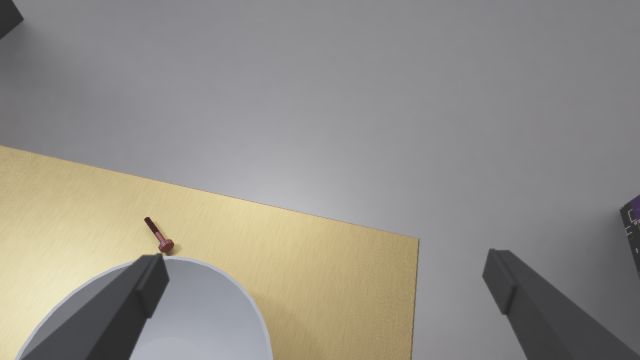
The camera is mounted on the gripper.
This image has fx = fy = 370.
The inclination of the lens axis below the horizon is 55 degrees.
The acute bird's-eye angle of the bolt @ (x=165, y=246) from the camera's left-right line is 48 degrees.
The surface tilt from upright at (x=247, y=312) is 24 degrees.
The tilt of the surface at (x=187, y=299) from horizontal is 41 degrees.
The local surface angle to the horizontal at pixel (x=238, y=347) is 40 degrees.
